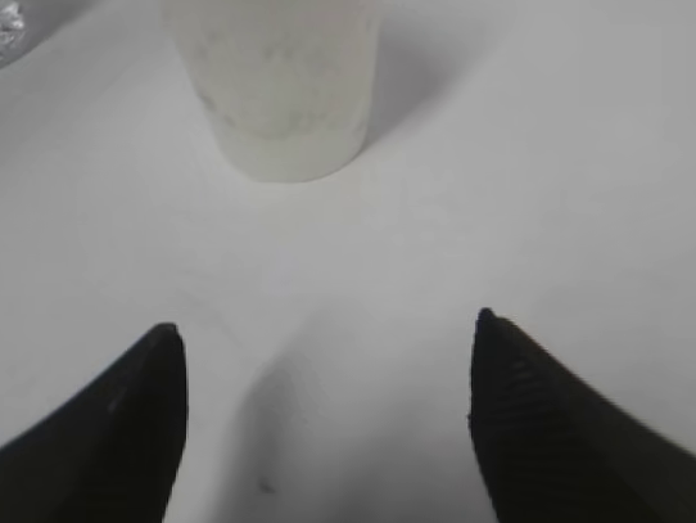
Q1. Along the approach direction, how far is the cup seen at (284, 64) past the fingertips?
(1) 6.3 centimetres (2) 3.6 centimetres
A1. 1

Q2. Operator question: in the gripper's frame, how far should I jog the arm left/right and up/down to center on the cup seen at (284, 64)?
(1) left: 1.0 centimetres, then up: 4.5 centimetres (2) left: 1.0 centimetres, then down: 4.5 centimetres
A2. 1

